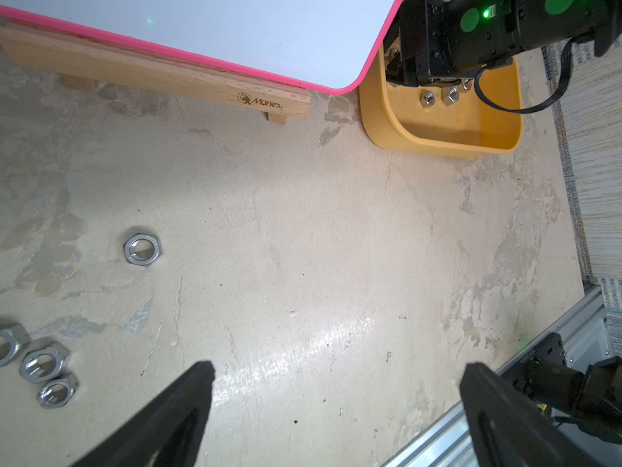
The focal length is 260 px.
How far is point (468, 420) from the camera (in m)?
0.087
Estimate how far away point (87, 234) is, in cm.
20.2
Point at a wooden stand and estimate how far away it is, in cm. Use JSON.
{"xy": [88, 62], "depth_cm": 16.5}
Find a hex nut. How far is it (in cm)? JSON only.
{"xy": [56, 391], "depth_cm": 18.7}
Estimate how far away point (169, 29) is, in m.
0.174
